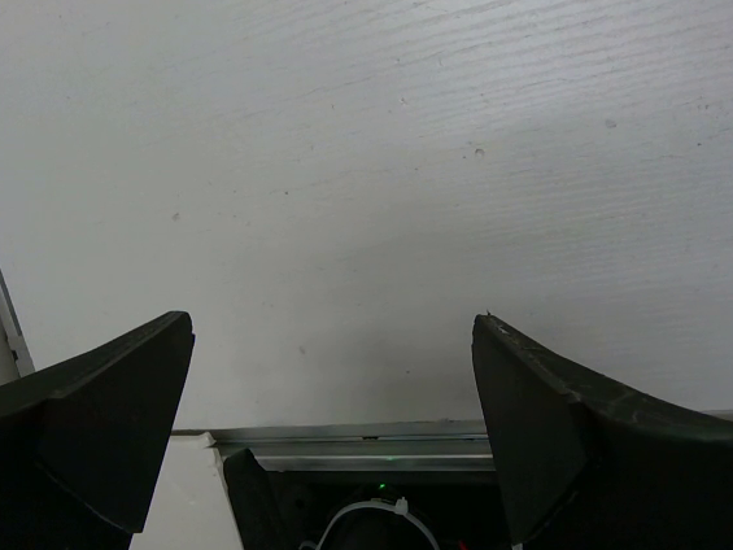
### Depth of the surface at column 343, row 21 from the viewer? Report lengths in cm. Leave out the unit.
23.4

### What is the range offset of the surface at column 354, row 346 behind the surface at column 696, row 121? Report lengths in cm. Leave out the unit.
6.9

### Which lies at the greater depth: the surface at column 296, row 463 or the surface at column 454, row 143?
surface at column 296, row 463

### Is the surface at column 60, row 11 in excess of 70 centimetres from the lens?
no

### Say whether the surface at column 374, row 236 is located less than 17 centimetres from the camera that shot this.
no

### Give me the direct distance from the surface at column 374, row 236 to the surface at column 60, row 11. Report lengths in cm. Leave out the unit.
22.0

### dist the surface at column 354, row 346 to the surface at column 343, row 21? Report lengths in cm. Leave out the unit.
16.2

